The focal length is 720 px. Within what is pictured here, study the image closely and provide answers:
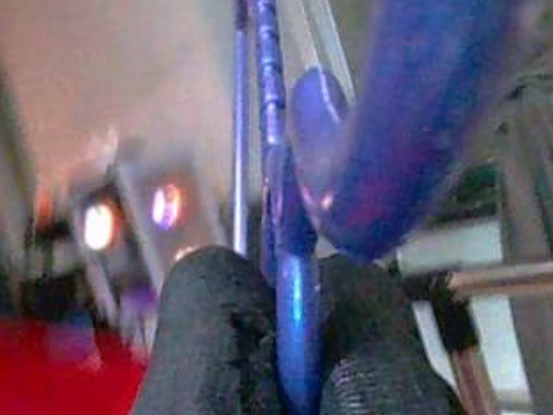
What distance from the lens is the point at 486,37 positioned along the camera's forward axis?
55mm

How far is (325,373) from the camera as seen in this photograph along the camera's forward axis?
68 mm

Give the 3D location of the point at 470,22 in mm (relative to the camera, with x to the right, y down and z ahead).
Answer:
(14, -14, 55)

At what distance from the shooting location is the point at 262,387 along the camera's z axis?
65mm

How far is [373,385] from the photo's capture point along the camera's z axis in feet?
0.212

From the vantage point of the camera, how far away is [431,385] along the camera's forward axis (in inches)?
2.67

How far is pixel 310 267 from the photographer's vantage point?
0.233ft

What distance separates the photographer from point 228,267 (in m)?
0.081

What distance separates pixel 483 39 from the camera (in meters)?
0.055

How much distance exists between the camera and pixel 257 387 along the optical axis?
6.4 cm

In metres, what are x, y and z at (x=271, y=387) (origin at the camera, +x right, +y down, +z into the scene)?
(-0.001, 0.017, 0.066)
